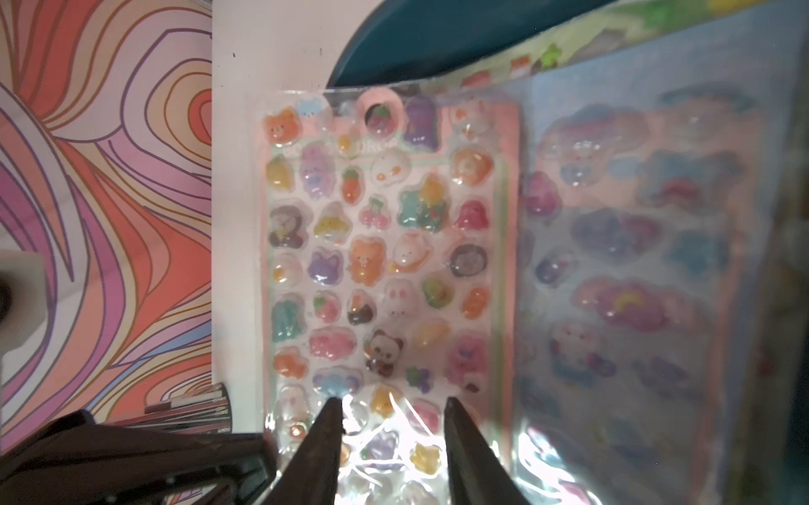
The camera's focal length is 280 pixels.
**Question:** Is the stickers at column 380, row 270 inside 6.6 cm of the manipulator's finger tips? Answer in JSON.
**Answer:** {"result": true}

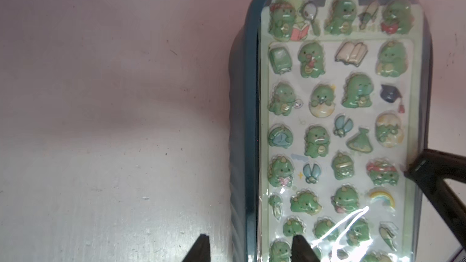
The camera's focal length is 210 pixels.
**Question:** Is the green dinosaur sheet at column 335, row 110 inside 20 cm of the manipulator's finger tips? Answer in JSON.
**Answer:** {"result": true}

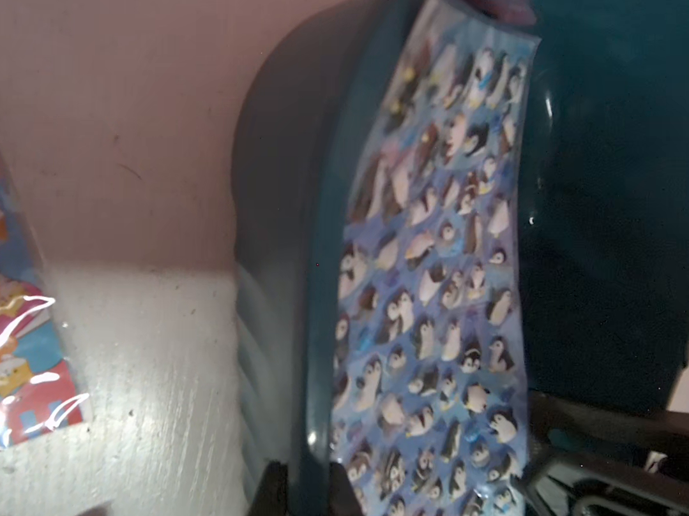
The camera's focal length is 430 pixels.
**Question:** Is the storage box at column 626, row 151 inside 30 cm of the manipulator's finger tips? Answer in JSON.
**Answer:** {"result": true}

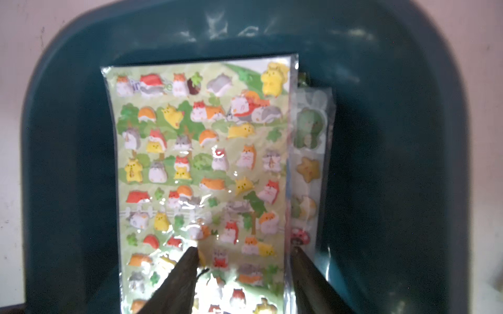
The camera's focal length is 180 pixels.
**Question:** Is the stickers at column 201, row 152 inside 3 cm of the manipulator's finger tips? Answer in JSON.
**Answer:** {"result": false}

